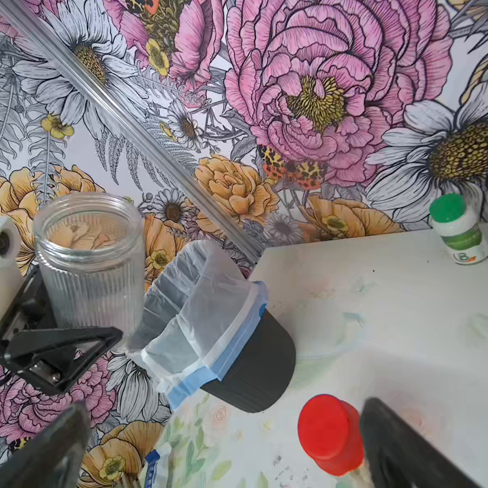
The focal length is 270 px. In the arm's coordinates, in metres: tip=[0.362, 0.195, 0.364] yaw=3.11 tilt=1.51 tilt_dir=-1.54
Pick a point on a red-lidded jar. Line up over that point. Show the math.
Red-lidded jar: at (332, 435)
Spot straight below the gripper: below the image
Error right in the image ~ -0.065 m
Error up in the image ~ 0.101 m
Image right, in the arm's axes = (cos(yaw), sin(yaw)) = (cos(3.11), sin(3.11)) = (-1.000, 0.032)
Image up, in the arm's axes = (-sin(yaw), cos(yaw)) = (-0.032, -1.000)
Move = error right * image right + error up * image up = -0.065 * (-1.000, 0.032) + 0.101 * (-0.032, -1.000) = (0.062, -0.103) m
Target = tip + move = (0.362, 0.195) + (0.062, -0.103) = (0.424, 0.092) m
Length of the move = sqrt(0.062**2 + (-0.103)**2) = 0.120 m
Lined up already (within 0.02 m)? 0.120 >= 0.02, so no
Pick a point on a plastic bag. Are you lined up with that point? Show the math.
Plastic bag: at (205, 313)
Spot straight below the gripper: below the image
Error right in the image ~ -0.147 m
Error up in the image ~ 0.239 m
Image right, in the arm's axes = (cos(yaw), sin(yaw)) = (cos(3.11), sin(3.11)) = (-1.000, 0.032)
Image up, in the arm's axes = (-sin(yaw), cos(yaw)) = (-0.032, -1.000)
Move = error right * image right + error up * image up = -0.147 * (-1.000, 0.032) + 0.239 * (-0.032, -1.000) = (0.139, -0.244) m
Target = tip + move = (0.362, 0.195) + (0.139, -0.244) = (0.501, -0.049) m
Length of the move = sqrt(0.139**2 + (-0.244)**2) = 0.281 m
Lined up (within 0.02 m)? 0.281 >= 0.02, so no
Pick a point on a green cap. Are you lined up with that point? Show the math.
Green cap: at (447, 208)
Spot straight below the gripper: below the image
Error right in the image ~ 0.183 m
Error up in the image ~ 0.304 m
Image right, in the arm's axes = (cos(yaw), sin(yaw)) = (cos(3.11), sin(3.11)) = (-1.000, 0.032)
Image up, in the arm's axes = (-sin(yaw), cos(yaw)) = (-0.032, -1.000)
Move = error right * image right + error up * image up = 0.183 * (-1.000, 0.032) + 0.304 * (-0.032, -1.000) = (-0.193, -0.298) m
Target = tip + move = (0.362, 0.195) + (-0.193, -0.298) = (0.169, -0.103) m
Length of the move = sqrt((-0.193)**2 + (-0.298)**2) = 0.355 m
Lined up (within 0.02 m)? 0.355 >= 0.02, so no
